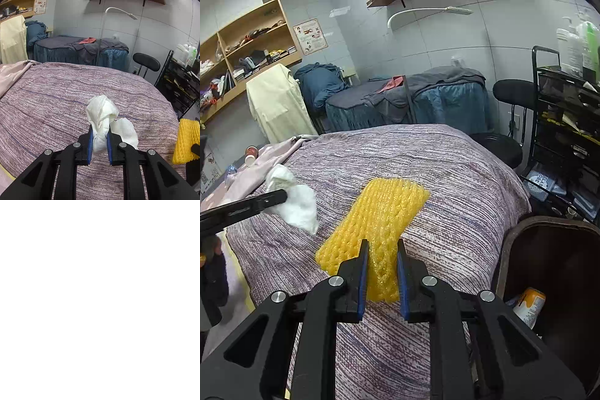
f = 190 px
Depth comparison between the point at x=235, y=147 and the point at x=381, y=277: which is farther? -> the point at x=235, y=147
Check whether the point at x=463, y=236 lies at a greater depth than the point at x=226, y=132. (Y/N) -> N
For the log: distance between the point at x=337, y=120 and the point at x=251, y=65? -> around 1174 mm
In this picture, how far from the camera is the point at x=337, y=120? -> around 1606 mm
